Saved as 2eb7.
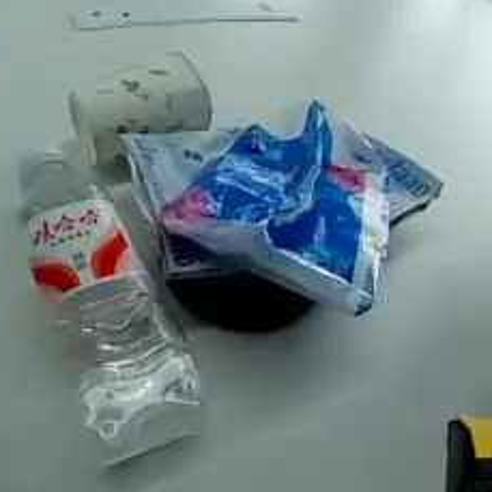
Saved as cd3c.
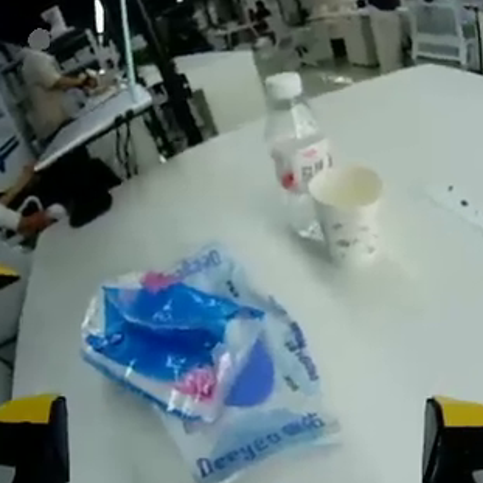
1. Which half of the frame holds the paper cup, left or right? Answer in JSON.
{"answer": "right"}
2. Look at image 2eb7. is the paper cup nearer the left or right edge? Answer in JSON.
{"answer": "left"}
